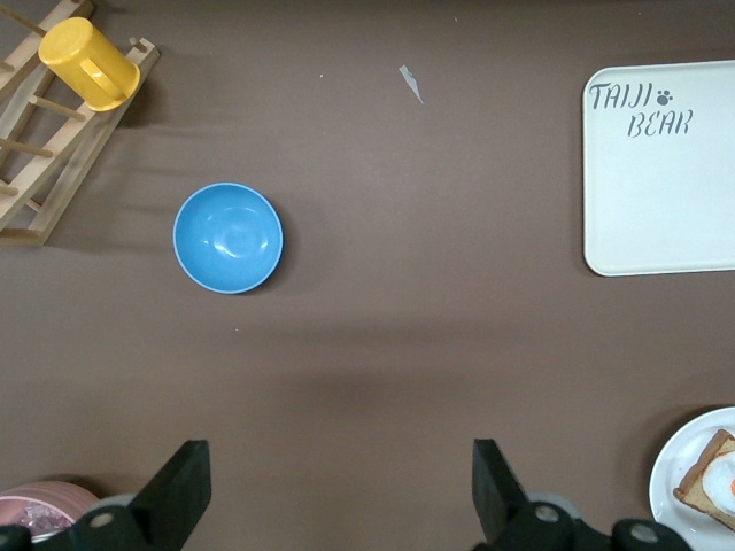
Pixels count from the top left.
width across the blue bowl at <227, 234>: 0.13 m
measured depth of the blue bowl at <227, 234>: 0.58 m
